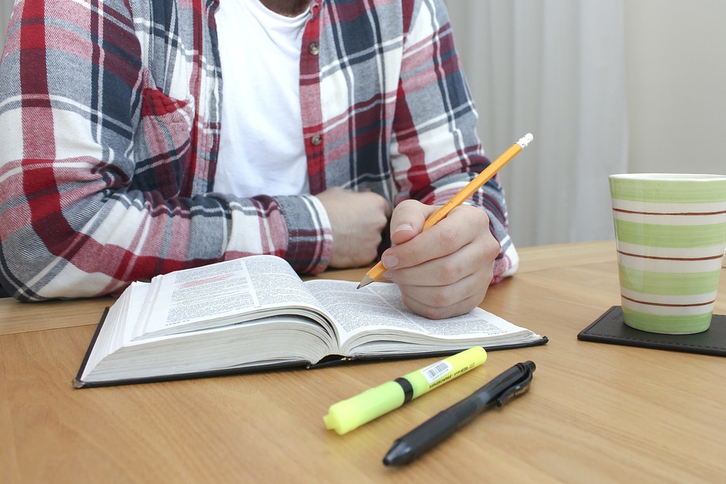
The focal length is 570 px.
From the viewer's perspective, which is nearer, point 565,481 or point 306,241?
point 565,481

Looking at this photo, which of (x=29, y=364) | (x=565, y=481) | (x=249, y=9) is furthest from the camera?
(x=249, y=9)

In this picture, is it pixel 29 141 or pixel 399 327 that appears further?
pixel 29 141

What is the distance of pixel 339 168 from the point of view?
105 cm

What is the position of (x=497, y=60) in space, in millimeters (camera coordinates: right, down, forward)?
(472, -634, 1994)

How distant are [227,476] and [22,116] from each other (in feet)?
1.85

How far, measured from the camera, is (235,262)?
2.08ft

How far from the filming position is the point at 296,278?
57cm

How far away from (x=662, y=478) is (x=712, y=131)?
124 centimetres

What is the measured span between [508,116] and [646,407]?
5.58ft

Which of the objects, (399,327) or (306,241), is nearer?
(399,327)

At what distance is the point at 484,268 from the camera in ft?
2.04

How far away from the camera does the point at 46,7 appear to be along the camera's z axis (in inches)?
27.3

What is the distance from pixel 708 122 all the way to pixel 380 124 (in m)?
0.80

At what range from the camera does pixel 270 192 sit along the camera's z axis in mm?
1014

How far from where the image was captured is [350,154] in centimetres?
105

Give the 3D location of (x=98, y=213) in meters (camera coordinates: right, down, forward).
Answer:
(-0.32, -0.03, 0.70)

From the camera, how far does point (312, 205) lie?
83cm

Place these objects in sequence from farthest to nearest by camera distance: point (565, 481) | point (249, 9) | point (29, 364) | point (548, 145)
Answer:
point (548, 145), point (249, 9), point (29, 364), point (565, 481)

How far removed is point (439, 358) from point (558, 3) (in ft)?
4.92

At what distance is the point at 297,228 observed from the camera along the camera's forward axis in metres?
0.80

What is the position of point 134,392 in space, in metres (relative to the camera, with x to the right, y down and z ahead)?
(-0.16, 0.11, 0.41)

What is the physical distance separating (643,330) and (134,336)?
44 cm
